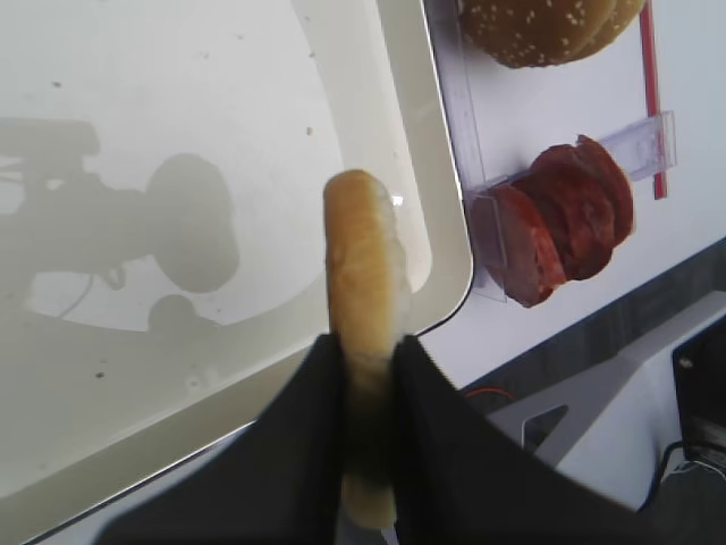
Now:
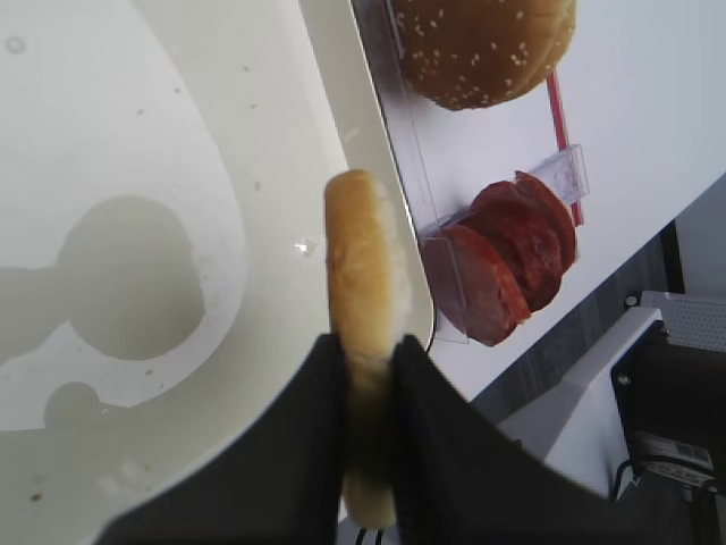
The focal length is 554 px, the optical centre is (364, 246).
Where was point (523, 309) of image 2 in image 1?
[558, 275]
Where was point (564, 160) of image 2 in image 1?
[651, 128]
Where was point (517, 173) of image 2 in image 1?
[580, 137]
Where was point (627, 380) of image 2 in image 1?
[690, 364]
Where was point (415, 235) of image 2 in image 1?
[460, 191]
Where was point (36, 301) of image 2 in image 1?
[109, 215]
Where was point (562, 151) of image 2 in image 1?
[650, 117]
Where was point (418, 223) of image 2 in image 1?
[466, 180]
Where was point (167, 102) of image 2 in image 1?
[230, 48]
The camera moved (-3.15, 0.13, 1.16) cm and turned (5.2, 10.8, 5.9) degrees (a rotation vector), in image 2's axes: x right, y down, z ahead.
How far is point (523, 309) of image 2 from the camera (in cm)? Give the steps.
Same point in image 1: (558, 275)
Lens distortion: small
Corrected for the turn = (558, 275) rotated by (-5.2, -10.8, -5.9) degrees = (452, 309)
Disparity in x = 452 - 523 = -71 px
Pixels from centre = 452 - 364 = 88 px
Depth = (focal length * move right - pixels from centre * move ahead) / disparity = (554 * (-3.15) - 88 * 1.16) / (-71) = (-1745.1 - 102.08) / (-71) = -1847.18 / (-71) = 26.0 cm
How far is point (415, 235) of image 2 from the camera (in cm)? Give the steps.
Same point in image 1: (460, 191)
Lens distortion: small
Corrected for the turn = (460, 191) rotated by (-5.2, -10.8, -5.9) degrees = (351, 238)
Disparity in x = 351 - 415 = -64 px
Pixels from centre = 351 - 364 = -13 px
Depth = (focal length * move right - pixels from centre * move ahead) / disparity = (554 * (-3.15) - (-13) * 1.16) / (-64) = (-1745.1 - (-15.08)) / (-64) = -1730.02 / (-64) = 27.0 cm
